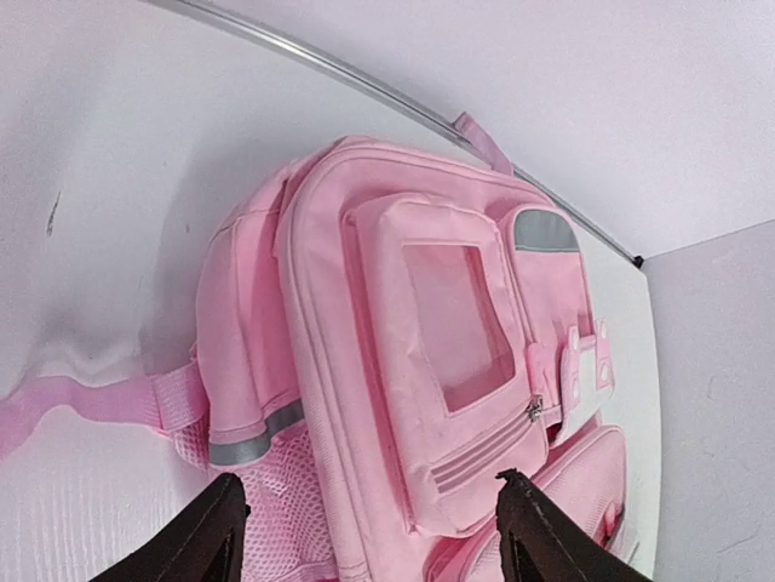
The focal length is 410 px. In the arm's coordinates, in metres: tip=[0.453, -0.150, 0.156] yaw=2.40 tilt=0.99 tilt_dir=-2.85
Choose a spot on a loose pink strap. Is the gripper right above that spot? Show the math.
Loose pink strap: at (115, 401)
Where the gripper would land: (275, 469)
Offset right in the picture ≈ -0.058 m
Offset up in the picture ≈ 0.022 m
Picture right, in the arm's axes = (cos(yaw), sin(yaw)) = (cos(2.40), sin(2.40)) = (-0.737, 0.675)
Picture up, in the arm's axes = (-sin(yaw), cos(yaw)) = (-0.675, -0.737)
Move = offset right · picture right + offset up · picture up = -0.058 · (-0.737, 0.675) + 0.022 · (-0.675, -0.737) = (0.028, -0.055) m
Goal = tip + move = (0.453, -0.150) + (0.028, -0.055) = (0.481, -0.205) m
Length of the move = √(0.028² + (-0.055)²) = 0.062 m
Lined up (within 0.02 m)? 0.062 ≥ 0.02, so no
